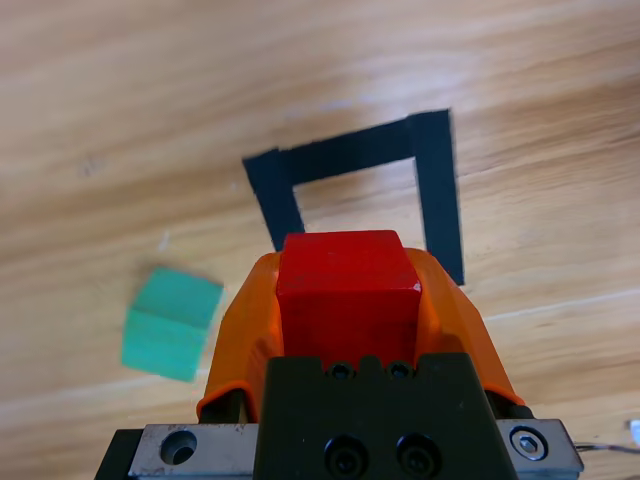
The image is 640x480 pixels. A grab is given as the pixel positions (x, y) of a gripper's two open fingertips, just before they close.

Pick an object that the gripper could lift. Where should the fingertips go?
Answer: [[125, 296], [232, 326]]

